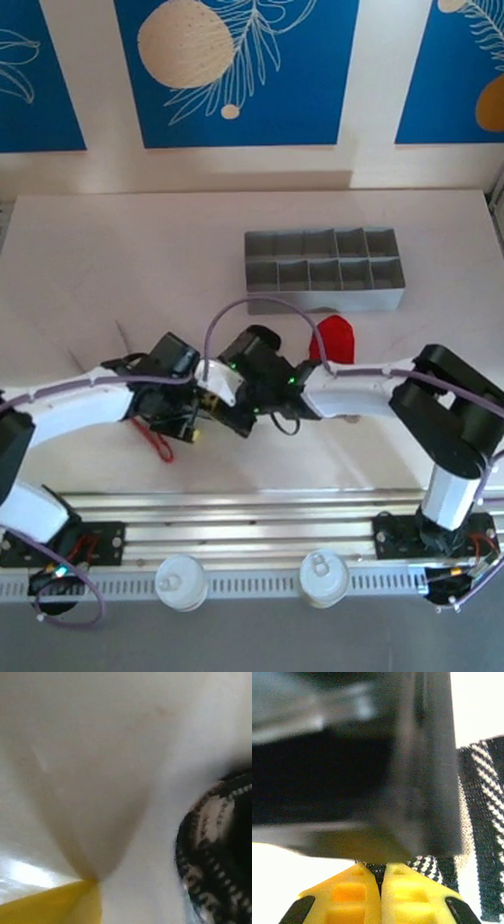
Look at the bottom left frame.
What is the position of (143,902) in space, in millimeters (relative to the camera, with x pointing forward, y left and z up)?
(108, -5, -30)

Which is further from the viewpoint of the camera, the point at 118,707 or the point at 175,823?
the point at 175,823

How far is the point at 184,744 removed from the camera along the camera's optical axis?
0.221ft

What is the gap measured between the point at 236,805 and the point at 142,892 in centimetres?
4.5

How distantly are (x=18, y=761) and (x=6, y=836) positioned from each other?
0.02 m

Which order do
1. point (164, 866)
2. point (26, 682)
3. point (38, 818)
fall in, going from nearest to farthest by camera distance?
1. point (26, 682)
2. point (38, 818)
3. point (164, 866)

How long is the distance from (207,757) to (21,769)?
0.113 feet

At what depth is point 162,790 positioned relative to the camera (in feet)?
0.25

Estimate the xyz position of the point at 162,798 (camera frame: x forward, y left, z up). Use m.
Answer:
(0.077, -0.008, 0.000)

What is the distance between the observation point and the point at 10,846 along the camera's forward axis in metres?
0.08

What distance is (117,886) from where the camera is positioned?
0.325ft

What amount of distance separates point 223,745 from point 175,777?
0.01 meters

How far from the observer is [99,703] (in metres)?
0.06

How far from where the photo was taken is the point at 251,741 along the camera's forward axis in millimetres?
70

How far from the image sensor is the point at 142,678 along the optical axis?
0.183ft

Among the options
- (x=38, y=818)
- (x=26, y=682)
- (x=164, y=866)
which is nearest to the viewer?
(x=26, y=682)

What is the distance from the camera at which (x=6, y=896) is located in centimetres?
9.3

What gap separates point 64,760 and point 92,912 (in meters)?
0.04

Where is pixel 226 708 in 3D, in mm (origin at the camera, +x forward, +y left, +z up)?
(63, -18, 16)

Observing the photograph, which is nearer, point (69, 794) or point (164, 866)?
point (69, 794)

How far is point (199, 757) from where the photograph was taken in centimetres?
7.0
